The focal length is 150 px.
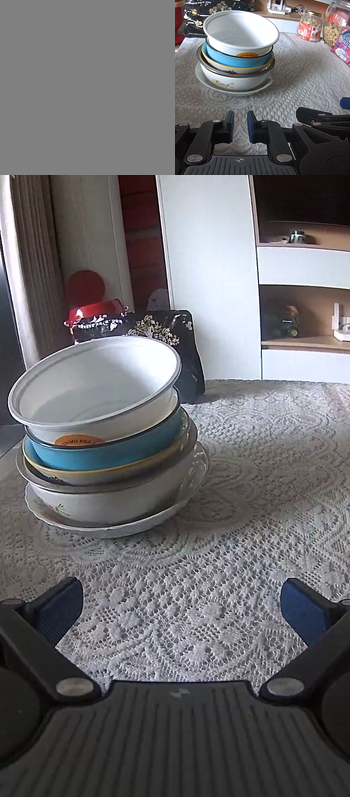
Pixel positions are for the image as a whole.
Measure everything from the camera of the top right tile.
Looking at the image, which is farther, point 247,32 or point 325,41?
point 325,41

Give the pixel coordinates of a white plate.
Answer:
(206, 82)

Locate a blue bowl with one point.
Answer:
(234, 59)

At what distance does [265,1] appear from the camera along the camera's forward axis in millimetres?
1906

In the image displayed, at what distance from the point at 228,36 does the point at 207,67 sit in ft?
0.344

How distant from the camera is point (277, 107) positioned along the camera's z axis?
0.320 meters

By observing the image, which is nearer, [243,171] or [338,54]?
[243,171]

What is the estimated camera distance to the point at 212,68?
265 millimetres

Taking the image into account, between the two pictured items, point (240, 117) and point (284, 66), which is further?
point (284, 66)

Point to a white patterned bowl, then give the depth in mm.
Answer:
[236,81], 274 mm

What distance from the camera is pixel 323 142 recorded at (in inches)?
3.22

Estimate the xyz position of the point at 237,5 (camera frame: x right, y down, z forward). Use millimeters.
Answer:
(-89, -312, 515)

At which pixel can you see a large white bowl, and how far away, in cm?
(241, 33), 33.6 cm

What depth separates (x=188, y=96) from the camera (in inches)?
11.89

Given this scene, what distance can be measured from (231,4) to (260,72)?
0.380 m

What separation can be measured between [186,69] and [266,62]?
0.232 m

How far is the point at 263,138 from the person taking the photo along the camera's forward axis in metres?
0.103

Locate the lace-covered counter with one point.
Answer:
(309, 73)

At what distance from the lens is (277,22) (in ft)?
6.067

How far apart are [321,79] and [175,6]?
140.5 centimetres

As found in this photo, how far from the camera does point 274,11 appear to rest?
6.315 ft

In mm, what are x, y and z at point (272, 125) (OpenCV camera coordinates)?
(7, 26, 100)
